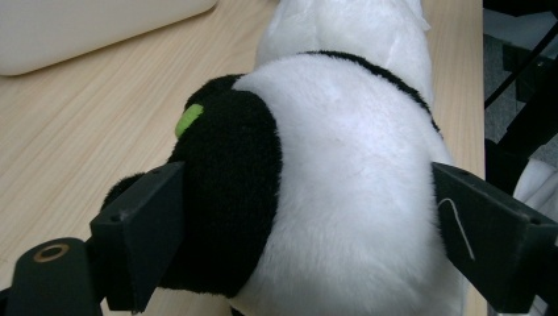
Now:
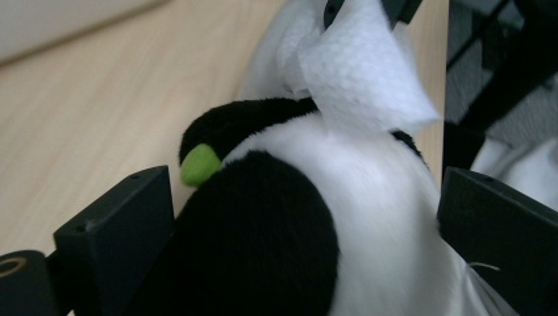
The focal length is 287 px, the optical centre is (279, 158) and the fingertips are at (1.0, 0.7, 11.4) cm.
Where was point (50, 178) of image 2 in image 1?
[85, 168]
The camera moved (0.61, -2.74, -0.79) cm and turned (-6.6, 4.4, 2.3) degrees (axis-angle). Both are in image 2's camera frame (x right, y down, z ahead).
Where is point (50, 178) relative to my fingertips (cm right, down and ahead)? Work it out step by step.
In image 1: (85, 168)
Lens distortion: small
Without the rotation = (85, 168) rotated by (6.6, -4.4, -2.3) degrees = (51, 143)
Parallax in y = 143 - 178 = -35 px
Pixels from centre = 143 - 158 = -15 px
Depth = (focal length × move down - pixels from centre × move ahead) / parallax = (287 × (-2.74) - (-15) × (-0.79)) / (-35) = (-786.38 - 11.85) / (-35) = -798.23 / (-35) = 22.8 cm
Right of the camera ≈ -18.4 cm
Down from the camera ≈ 1.6 cm
Offset = (right, down, depth) - fingertips = (-18.4, 1.6, 22.8) - (1.0, 0.7, 11.4) = (-19.4, 0.9, 11.4) cm
If I closed now, would that point be between the fingertips? no
